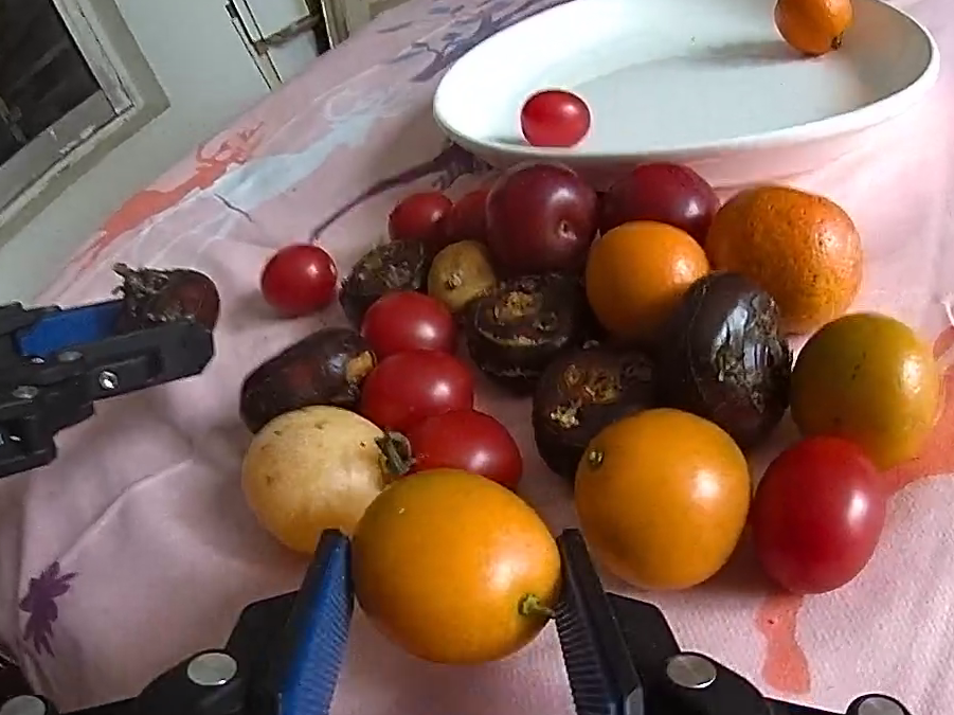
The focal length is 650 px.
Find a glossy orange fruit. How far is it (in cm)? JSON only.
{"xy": [456, 565], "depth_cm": 10.6}
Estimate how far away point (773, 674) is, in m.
0.105
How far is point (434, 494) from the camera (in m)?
0.116
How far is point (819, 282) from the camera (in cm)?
14.8
